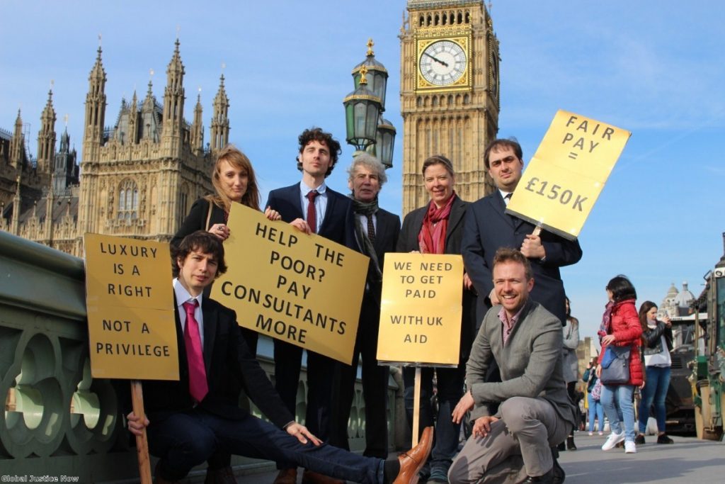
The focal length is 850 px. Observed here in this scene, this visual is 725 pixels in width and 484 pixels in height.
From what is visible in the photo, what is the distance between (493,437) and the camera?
373cm

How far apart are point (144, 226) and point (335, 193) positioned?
4189cm

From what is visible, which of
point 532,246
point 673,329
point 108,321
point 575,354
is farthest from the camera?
point 673,329

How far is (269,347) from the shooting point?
5.63 m

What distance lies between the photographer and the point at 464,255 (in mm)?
4414

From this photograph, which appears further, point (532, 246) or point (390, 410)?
point (390, 410)

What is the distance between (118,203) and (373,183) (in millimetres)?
43363

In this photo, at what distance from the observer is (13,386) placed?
3.21 m

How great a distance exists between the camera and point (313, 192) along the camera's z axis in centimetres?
466

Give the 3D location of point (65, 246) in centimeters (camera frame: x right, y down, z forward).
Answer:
(-1654, 28, 4734)

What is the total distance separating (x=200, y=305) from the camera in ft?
12.3

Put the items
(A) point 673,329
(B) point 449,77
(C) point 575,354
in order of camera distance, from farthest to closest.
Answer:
1. (B) point 449,77
2. (A) point 673,329
3. (C) point 575,354

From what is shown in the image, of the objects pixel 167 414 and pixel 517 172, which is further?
pixel 517 172

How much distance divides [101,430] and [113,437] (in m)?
0.07

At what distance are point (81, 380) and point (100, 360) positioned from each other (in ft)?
0.77

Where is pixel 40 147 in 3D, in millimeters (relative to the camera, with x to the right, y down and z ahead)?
(-21540, -6351, 56906)

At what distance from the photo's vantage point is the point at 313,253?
14.9ft

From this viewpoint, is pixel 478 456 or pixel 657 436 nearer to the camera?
pixel 478 456

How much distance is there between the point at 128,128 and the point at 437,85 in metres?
18.9

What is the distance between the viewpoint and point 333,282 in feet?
15.0

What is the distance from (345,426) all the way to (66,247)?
45.6 m

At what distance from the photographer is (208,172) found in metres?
49.2

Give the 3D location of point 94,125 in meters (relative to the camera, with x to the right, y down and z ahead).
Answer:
(-14.57, -6.31, 46.22)
